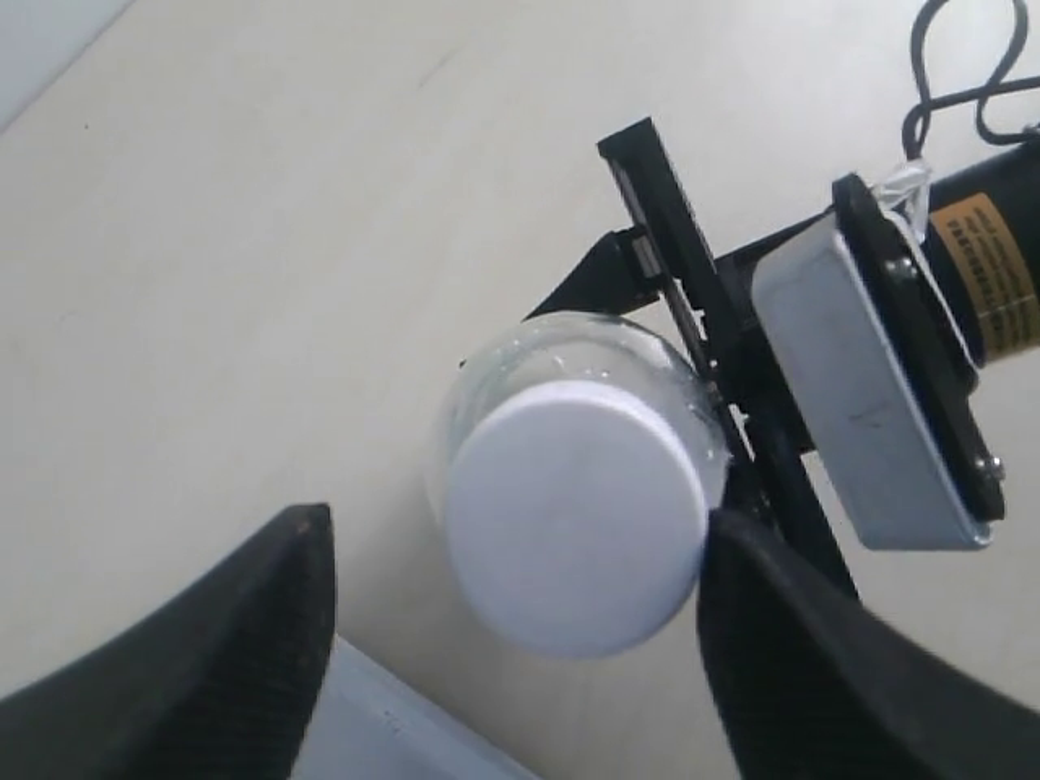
the white bottle cap - width: 3.8 centimetres.
